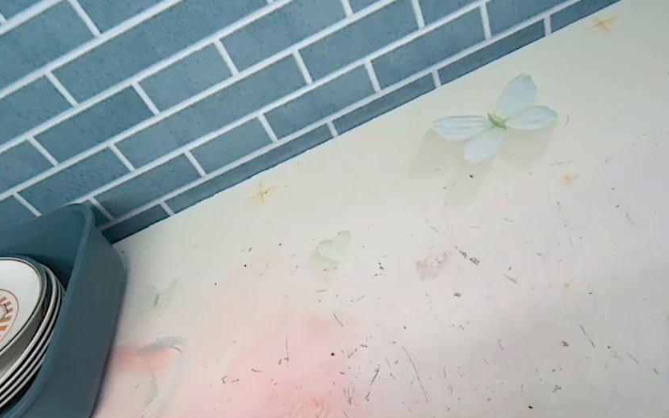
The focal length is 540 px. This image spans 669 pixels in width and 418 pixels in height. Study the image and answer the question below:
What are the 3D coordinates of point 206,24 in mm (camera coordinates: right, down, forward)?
(-118, -156, 569)

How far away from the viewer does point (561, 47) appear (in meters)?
0.564

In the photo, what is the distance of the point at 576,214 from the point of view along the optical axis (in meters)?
0.419

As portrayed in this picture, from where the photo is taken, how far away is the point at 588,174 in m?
0.441

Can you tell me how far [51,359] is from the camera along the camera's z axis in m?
0.453

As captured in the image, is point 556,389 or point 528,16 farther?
point 528,16

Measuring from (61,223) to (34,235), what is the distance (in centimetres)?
4.0

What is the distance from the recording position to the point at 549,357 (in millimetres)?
347

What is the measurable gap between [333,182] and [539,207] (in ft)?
0.704

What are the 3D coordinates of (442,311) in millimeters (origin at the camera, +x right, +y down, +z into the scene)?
(85, 76, 409)

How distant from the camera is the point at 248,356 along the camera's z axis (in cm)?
46.1

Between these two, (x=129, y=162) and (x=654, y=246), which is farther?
(x=129, y=162)

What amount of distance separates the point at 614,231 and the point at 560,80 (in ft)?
0.617

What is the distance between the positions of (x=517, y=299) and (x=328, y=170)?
263 millimetres

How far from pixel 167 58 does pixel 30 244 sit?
0.252 m

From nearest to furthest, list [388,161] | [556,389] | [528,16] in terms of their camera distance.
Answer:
[556,389], [388,161], [528,16]

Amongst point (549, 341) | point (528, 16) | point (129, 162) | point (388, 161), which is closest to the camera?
point (549, 341)

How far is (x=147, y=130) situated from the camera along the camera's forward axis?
62.3 centimetres

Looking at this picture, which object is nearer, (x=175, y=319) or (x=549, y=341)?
(x=549, y=341)

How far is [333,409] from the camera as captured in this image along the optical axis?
39.0 cm

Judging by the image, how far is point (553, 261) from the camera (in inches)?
15.72

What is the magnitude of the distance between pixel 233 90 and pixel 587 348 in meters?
0.430

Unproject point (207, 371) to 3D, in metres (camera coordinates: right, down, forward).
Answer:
(-0.111, 0.136, 0.470)
